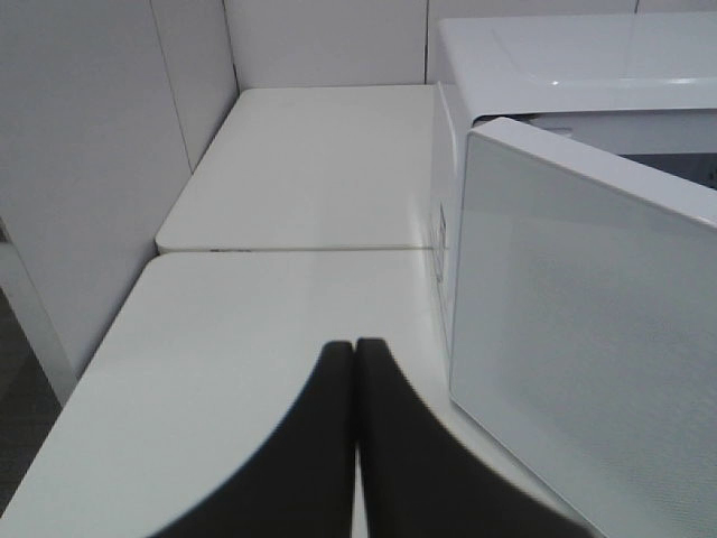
1. Which would the camera see as farther away: the surface at (x=624, y=462) or the surface at (x=118, y=179)?
the surface at (x=118, y=179)
2. The surface at (x=99, y=31) vs the surface at (x=359, y=85): is the first one farther from the camera? Return a boolean.
false
3. distance from camera to the surface at (x=568, y=401)?
365 mm
4. Can you see whether the surface at (x=295, y=307) or the surface at (x=270, y=63) is farther from the camera?
the surface at (x=270, y=63)
5. Compute the norm of the vector from the surface at (x=568, y=401) to the surface at (x=118, y=179).
545 mm
